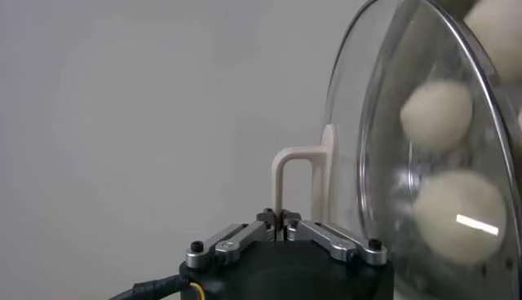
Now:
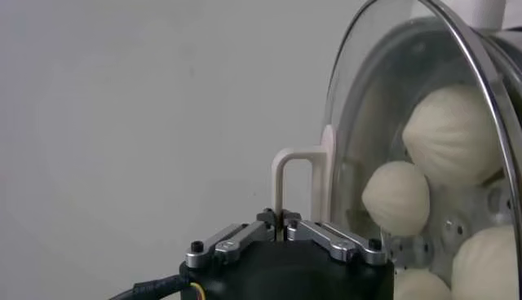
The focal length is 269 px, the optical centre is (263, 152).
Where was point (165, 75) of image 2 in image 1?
[200, 11]
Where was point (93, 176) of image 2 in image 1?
[120, 109]
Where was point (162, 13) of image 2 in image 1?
out of view
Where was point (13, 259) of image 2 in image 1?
[37, 186]
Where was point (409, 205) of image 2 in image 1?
[451, 110]
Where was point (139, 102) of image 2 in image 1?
[172, 37]
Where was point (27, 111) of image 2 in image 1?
[60, 38]
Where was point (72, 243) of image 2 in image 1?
[94, 174]
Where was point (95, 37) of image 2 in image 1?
out of view
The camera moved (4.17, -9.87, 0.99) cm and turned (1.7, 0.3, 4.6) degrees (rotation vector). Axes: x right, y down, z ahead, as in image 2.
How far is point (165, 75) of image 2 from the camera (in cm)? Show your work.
Same point in image 1: (200, 11)
Lens distortion: small
Corrected for the turn = (200, 11) rotated by (-1.7, -0.3, -4.6) degrees = (189, 26)
Shift in y = 26 - 75 = -49 px
Pixels from centre = 26 - 152 = -126 px
Depth = (focal length × move down - pixels from centre × move ahead) / shift = (269 × (-9.87) - (-126) × 0.99) / (-49) = (-2655.03 - (-124.74)) / (-49) = -2530.29 / (-49) = 51.6 cm
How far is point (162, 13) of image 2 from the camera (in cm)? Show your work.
Same point in image 1: out of view, so can't triangulate
Depth ≈ 50.2 cm
